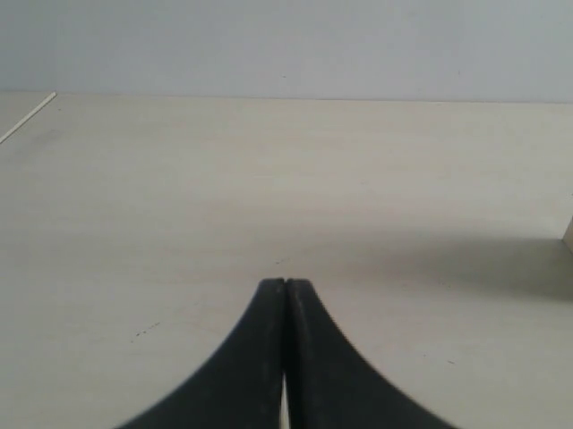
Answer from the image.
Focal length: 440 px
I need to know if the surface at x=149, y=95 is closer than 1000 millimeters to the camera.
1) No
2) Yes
2
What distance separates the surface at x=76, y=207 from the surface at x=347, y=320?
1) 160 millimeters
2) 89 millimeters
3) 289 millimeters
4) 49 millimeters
3
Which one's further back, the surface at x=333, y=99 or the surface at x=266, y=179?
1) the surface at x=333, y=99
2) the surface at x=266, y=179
1
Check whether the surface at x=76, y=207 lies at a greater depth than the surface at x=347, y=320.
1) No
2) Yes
2
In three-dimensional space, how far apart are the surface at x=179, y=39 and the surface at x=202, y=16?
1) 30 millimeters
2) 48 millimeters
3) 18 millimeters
2
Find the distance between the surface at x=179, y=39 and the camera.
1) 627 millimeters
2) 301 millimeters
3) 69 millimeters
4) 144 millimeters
1
